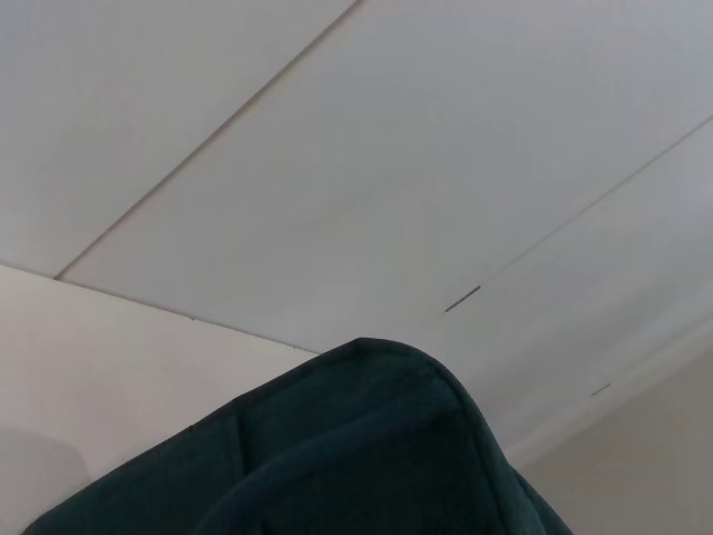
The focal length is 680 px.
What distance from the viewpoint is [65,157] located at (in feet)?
1.082

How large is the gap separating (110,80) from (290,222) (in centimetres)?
16.5

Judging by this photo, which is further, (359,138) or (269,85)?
(359,138)

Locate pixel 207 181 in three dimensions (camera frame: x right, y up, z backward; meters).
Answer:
(-0.080, 0.051, -0.384)

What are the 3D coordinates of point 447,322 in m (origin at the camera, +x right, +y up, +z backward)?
(0.101, -0.054, -0.704)

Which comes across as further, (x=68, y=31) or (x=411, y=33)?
(x=411, y=33)

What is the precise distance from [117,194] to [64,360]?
0.300ft

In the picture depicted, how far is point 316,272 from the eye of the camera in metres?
0.513

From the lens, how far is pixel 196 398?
1.421 feet

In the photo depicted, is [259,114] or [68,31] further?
[259,114]

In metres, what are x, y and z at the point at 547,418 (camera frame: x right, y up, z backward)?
(0.379, -0.283, -1.308)

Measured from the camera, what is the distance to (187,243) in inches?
16.48

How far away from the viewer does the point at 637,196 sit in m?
0.658

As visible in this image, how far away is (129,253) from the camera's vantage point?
1.322 ft

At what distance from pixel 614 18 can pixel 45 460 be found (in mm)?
407

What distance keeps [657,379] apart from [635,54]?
1.231m

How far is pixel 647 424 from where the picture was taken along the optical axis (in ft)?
5.174

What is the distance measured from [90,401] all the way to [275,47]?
20.3 cm

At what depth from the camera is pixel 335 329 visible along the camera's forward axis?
604mm

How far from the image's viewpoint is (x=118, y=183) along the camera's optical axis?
35.7 centimetres

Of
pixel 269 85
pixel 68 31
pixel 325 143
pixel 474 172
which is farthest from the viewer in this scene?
pixel 474 172

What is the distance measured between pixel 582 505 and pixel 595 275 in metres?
1.009

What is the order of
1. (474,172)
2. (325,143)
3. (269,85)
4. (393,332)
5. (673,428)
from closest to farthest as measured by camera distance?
(269,85) → (325,143) → (474,172) → (393,332) → (673,428)
